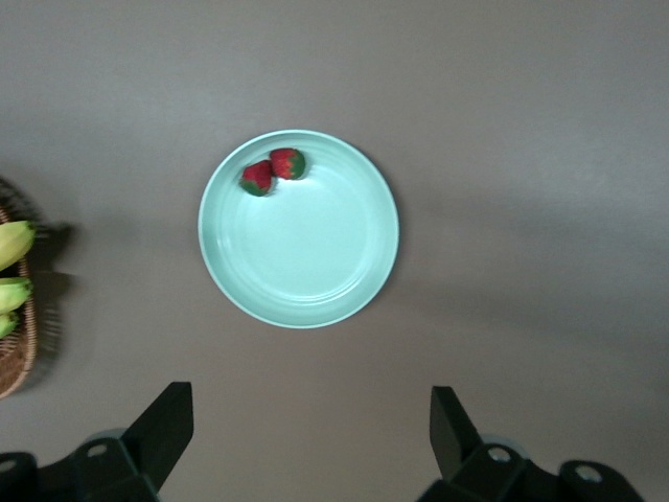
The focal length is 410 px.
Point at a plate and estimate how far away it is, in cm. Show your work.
Pixel: (298, 314)
Edges: (198, 229), (398, 229)
Size in the image = 398 - 198 = 200 px
Actual size: about 20.0 cm
Distance = focal length * actual size / size in the image = 410 * 20.0 / 200 = 41.0 cm
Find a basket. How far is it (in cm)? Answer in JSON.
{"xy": [14, 361], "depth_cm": 46.7}
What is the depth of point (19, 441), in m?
0.516
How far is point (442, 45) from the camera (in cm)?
37.5
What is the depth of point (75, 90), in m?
0.409
